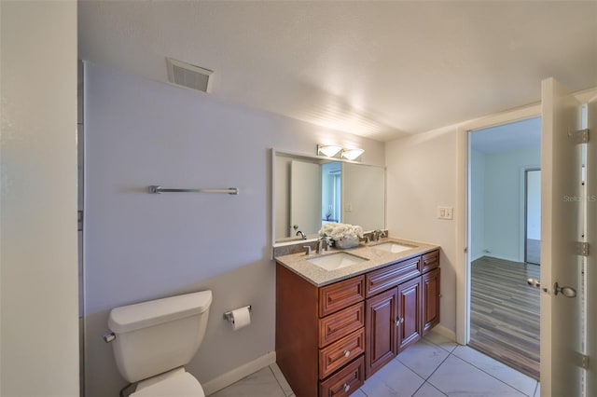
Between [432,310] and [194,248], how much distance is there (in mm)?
2255

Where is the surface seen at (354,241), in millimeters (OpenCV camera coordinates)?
(551, 430, 2016)

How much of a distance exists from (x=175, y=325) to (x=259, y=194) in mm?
996

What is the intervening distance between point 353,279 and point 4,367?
4.57 ft

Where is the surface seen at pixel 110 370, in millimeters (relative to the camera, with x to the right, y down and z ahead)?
(-1079, 988, 1166)

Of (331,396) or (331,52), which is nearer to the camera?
(331,52)

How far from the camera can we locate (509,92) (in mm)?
1424

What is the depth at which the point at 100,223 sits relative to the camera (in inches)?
44.9

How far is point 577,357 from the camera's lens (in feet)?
3.92

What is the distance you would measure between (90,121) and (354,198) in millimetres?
2213

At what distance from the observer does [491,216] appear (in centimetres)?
432

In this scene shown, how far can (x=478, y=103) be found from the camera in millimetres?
1591

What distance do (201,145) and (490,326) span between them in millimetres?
3299

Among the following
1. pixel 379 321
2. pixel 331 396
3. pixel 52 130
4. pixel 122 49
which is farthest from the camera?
pixel 379 321

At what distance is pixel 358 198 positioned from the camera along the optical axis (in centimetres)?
238

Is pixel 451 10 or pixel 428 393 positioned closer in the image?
pixel 451 10

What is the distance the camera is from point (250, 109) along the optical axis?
1.62 meters

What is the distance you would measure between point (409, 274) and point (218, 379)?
1698 millimetres

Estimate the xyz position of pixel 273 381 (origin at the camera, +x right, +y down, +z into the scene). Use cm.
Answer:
(-19, 139, 154)

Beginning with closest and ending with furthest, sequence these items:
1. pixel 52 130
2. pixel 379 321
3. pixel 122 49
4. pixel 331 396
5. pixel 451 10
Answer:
1. pixel 52 130
2. pixel 451 10
3. pixel 122 49
4. pixel 331 396
5. pixel 379 321

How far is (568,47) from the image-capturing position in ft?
3.30

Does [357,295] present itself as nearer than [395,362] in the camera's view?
Yes

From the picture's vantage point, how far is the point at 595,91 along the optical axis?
4.37ft
